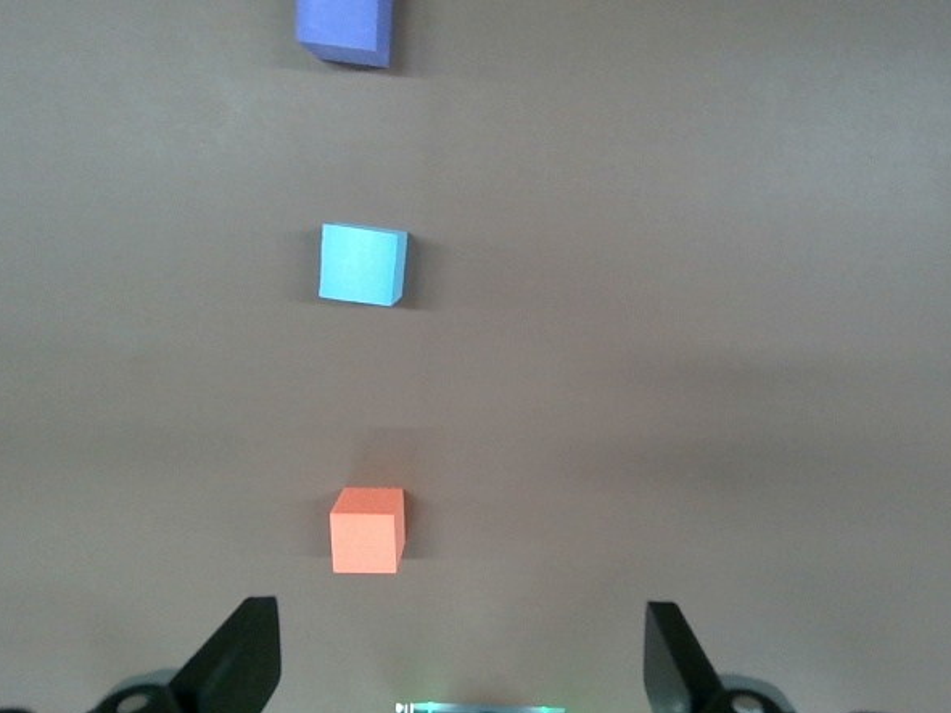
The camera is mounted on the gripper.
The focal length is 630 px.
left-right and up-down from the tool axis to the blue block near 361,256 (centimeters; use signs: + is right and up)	-11, 13
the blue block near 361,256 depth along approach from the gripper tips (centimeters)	36
